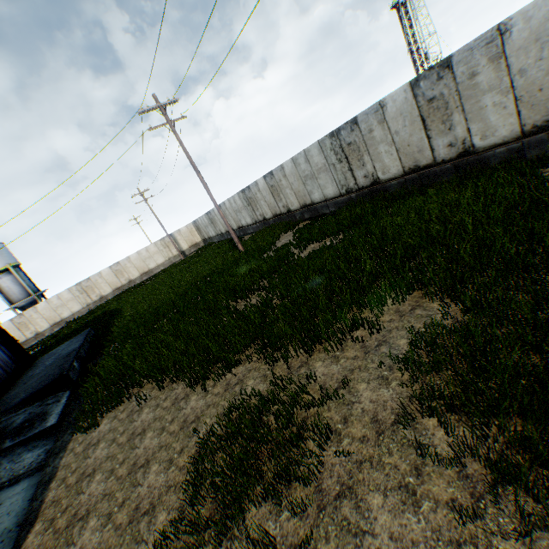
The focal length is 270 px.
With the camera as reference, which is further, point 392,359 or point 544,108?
point 544,108

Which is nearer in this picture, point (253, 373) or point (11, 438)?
point (253, 373)

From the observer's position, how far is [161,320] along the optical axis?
489 inches

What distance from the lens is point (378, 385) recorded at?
378cm

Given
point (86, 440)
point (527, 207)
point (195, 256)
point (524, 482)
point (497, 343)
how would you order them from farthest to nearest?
point (195, 256)
point (86, 440)
point (527, 207)
point (497, 343)
point (524, 482)

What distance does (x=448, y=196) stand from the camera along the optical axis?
7.67 metres

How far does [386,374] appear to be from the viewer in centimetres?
388

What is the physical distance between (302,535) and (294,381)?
1.93 meters

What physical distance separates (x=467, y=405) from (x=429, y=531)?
3.94ft

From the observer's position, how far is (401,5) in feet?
220

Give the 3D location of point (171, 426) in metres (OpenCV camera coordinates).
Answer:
(-1.95, 2.90, 5.23)

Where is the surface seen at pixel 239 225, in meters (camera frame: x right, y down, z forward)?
(-3.33, -4.73, 26.31)

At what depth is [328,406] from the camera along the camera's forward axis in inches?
153

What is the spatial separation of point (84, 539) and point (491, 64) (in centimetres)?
1320

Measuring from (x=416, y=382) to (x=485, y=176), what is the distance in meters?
7.76

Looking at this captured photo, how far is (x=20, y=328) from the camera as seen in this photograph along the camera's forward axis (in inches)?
1200

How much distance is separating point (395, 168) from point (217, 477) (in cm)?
1170

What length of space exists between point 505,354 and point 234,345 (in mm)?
5084

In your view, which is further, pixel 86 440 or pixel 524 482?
pixel 86 440

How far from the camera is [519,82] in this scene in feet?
23.6

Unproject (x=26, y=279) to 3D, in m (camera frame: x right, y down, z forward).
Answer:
(-32.63, 0.62, 36.06)

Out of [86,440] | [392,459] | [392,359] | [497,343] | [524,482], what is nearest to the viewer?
[524,482]

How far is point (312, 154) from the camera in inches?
558
